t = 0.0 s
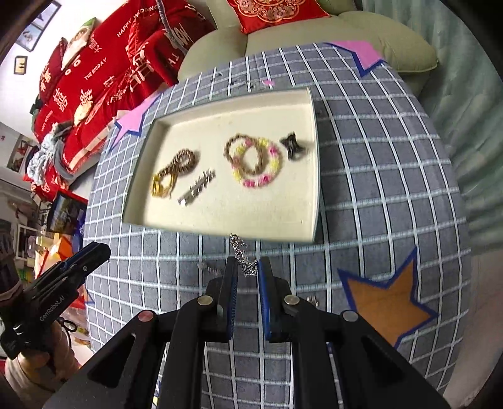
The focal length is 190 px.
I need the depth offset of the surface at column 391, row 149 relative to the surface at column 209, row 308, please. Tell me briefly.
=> The surface at column 391, row 149 is 122 mm farther back.
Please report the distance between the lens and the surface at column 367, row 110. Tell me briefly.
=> The depth is 215 mm.
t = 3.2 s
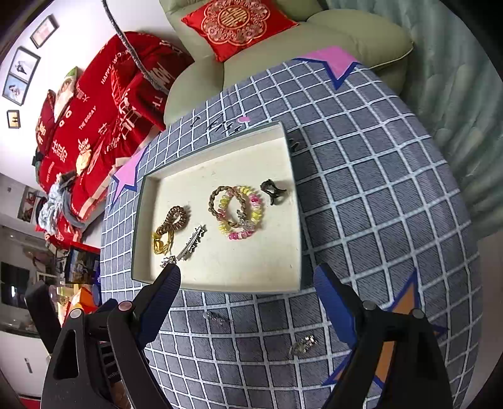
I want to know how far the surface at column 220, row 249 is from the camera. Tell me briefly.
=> I'd say 257 mm.
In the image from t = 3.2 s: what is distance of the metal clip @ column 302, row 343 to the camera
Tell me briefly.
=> 178 mm from the camera.
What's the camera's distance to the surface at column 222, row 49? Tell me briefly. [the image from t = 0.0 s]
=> It's 493 mm away.
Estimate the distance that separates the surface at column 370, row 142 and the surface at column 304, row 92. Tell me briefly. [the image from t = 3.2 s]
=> Straight line: 147 mm.
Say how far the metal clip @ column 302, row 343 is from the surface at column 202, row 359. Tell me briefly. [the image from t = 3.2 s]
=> Roughly 154 mm in a straight line.
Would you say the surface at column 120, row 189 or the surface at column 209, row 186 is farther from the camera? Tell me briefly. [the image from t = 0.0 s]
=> The surface at column 120, row 189 is the more distant one.
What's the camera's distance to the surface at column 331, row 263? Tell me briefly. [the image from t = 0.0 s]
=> I'd estimate 191 mm.
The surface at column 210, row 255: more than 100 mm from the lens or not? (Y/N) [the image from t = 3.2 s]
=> Y
